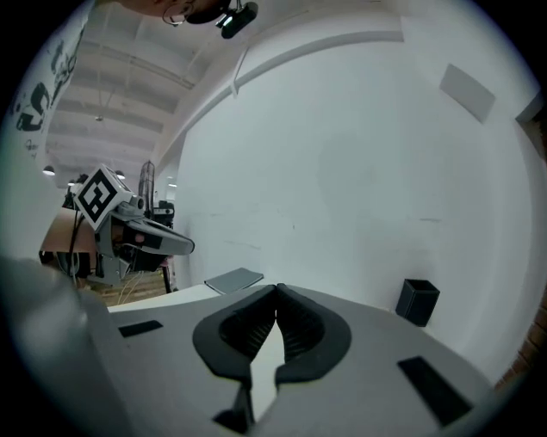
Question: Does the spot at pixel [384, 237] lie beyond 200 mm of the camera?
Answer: yes

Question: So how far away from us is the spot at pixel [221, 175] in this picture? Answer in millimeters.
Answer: 834 mm

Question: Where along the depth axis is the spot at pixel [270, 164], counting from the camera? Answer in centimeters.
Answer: 60.6 cm

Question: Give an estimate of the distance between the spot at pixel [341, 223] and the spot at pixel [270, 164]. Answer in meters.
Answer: 0.417 m

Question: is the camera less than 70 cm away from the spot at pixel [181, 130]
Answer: no

